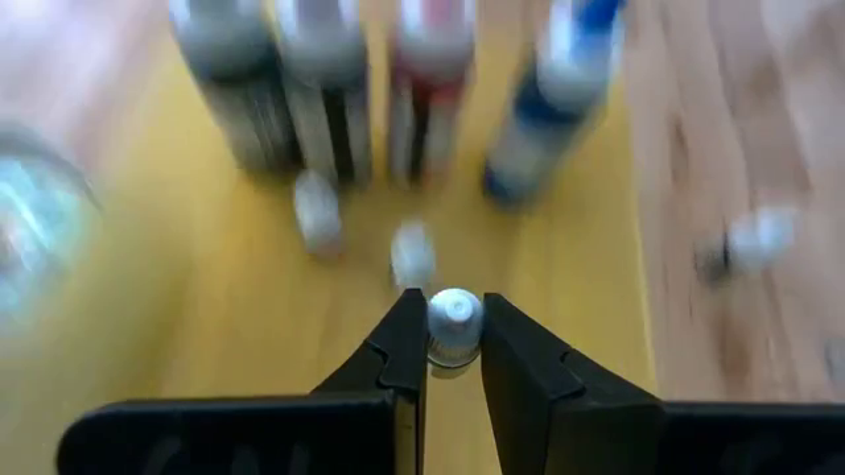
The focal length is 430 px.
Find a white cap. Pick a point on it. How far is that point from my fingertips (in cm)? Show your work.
Where the fingertips would meet: at (465, 316), depth ≈ 11.0 cm
White cap: at (436, 32), depth ≈ 14.2 cm
Ahead = object depth - fingertip depth = 14.2 - 11.0 = 3.2 cm
Right of the fingertips ≈ -0.7 cm
Down from the fingertips ≈ -8.9 cm
Total distance = √(ahead² + right² + down²) = √(3.2² + (-0.7)² + (-8.9)²) = 9.5 cm
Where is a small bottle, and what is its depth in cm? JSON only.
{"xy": [324, 45], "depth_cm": 13.8}
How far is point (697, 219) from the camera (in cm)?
23.9
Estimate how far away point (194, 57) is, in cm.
14.4
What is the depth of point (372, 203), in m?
0.22
